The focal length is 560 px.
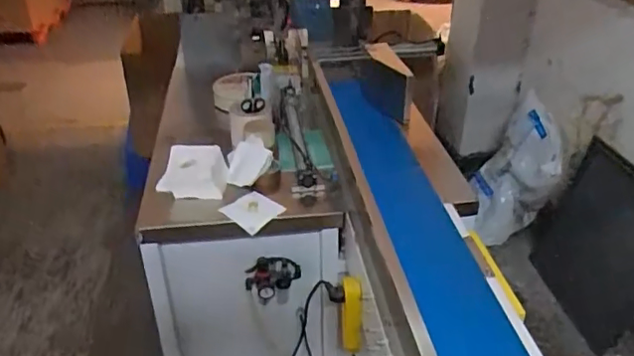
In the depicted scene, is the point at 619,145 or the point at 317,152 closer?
the point at 317,152

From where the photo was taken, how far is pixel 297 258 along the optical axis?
4.599ft

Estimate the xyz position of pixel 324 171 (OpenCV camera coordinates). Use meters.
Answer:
(0.020, -0.017, 1.491)

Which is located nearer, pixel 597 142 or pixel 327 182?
pixel 327 182

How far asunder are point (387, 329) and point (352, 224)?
30.7 cm

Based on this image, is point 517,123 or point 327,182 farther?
point 517,123

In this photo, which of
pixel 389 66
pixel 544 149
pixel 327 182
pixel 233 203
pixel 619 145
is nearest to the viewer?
pixel 233 203

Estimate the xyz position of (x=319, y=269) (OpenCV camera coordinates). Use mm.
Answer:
(6, 234, 1425)

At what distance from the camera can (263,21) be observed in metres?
1.893

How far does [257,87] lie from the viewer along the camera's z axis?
1.675 m

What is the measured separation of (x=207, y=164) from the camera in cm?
129.0

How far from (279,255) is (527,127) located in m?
1.368

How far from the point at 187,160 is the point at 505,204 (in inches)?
62.11

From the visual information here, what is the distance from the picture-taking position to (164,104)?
240.6 centimetres

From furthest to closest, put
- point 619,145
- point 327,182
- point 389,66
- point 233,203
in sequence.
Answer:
1. point 619,145
2. point 389,66
3. point 327,182
4. point 233,203

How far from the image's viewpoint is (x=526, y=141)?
7.623 feet

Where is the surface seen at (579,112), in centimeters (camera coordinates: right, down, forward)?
(98.2, -24.3, 209.3)

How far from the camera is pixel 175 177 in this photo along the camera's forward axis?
4.388 ft

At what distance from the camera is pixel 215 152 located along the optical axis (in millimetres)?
1303

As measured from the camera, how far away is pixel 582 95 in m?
2.044

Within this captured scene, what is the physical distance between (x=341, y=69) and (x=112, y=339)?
1.319 metres

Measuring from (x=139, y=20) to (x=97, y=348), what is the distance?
1385 mm

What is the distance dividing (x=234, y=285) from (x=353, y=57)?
90.1 cm
